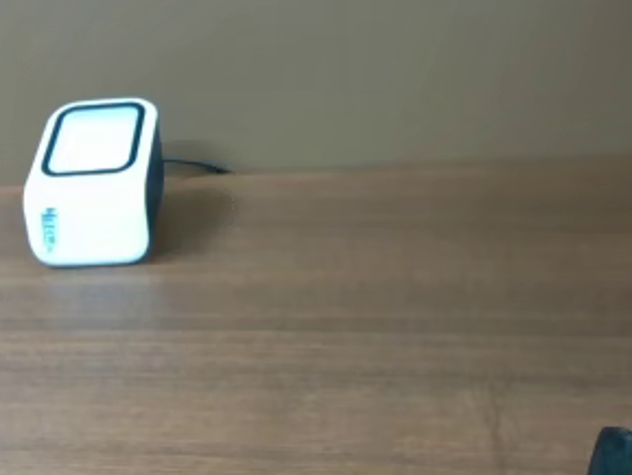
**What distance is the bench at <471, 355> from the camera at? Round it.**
~16 inches

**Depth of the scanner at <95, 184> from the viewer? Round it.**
~19 inches

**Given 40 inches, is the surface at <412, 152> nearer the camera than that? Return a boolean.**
true

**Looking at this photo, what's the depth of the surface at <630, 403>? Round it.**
~15 inches

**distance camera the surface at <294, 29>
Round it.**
~23 inches

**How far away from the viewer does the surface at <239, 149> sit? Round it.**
~25 inches

